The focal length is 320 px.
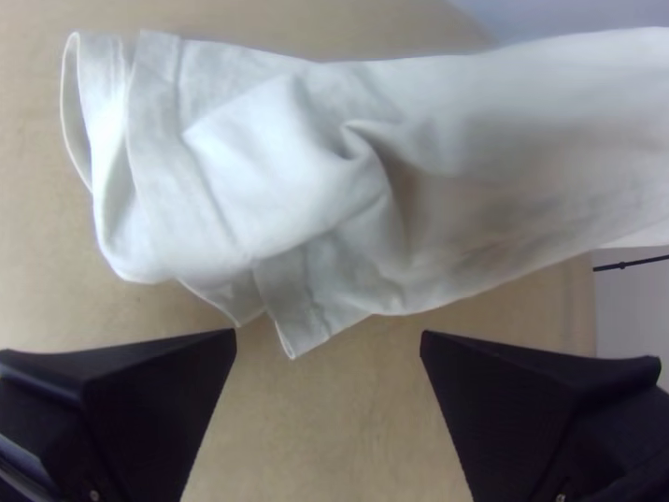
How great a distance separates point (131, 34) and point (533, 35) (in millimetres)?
784

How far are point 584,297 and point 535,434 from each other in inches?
22.53

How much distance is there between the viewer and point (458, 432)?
7.7 centimetres

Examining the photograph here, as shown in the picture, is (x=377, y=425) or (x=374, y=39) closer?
(x=377, y=425)

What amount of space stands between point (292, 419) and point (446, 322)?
0.408ft

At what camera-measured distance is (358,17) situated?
0.22 meters

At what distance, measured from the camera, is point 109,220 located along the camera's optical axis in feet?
0.29

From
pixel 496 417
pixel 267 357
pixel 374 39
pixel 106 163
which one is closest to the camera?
pixel 496 417

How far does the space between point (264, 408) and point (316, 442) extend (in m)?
0.04

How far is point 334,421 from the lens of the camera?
0.501 feet

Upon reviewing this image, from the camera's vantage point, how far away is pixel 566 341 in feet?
1.19

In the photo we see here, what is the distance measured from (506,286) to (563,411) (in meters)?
0.26

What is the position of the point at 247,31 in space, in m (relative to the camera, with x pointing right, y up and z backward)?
(-0.053, 0.138, -0.162)

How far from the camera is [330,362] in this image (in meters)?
0.16

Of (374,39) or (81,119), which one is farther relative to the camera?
(374,39)

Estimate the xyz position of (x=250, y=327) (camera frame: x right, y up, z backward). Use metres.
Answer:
(-0.037, -0.034, -0.139)

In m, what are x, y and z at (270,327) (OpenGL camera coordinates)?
(-0.029, -0.035, -0.144)

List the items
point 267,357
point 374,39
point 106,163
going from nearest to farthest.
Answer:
1. point 106,163
2. point 267,357
3. point 374,39

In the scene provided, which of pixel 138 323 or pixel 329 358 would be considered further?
pixel 329 358

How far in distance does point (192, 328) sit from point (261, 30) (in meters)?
0.18

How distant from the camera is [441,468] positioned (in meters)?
0.19

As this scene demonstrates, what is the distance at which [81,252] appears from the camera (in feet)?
0.34

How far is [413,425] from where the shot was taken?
18.1 centimetres
